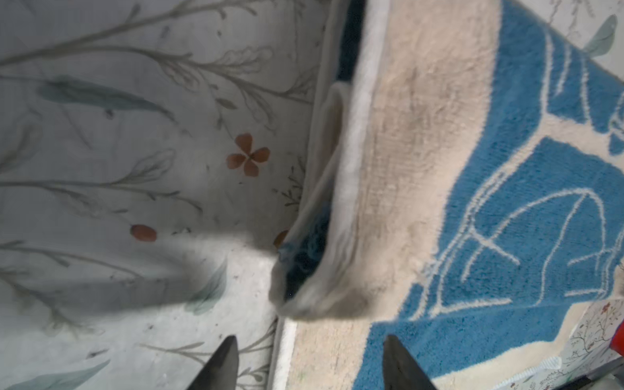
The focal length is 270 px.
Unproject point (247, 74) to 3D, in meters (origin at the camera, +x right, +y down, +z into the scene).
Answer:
(-0.020, -0.036, 0.085)

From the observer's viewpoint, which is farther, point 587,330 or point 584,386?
point 584,386

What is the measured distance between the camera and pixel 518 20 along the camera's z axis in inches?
3.48

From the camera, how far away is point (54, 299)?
0.084 m

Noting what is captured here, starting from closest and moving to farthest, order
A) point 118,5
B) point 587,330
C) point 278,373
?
point 118,5
point 278,373
point 587,330

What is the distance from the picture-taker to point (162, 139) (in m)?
0.082

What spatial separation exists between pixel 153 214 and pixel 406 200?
0.267 ft

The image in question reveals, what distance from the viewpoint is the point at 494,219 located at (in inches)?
4.76

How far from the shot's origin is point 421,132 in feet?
0.255

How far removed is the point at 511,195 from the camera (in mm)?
120

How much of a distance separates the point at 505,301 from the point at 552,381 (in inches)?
14.57

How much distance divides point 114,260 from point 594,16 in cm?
24.6

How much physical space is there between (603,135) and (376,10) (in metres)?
0.148

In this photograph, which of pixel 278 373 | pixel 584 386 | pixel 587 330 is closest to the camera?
pixel 278 373

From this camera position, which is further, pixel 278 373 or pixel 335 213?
pixel 278 373

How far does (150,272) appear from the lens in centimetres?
9.4

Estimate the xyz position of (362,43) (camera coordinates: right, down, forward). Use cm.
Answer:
(1.3, -3.7, 7.1)

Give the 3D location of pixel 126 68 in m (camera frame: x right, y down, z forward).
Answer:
(-0.051, -0.032, 0.073)

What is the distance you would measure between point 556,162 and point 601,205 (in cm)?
8.0

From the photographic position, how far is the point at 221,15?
0.254ft

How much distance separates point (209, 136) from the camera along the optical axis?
0.285 ft

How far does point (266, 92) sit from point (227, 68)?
0.014m

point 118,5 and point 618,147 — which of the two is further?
point 618,147
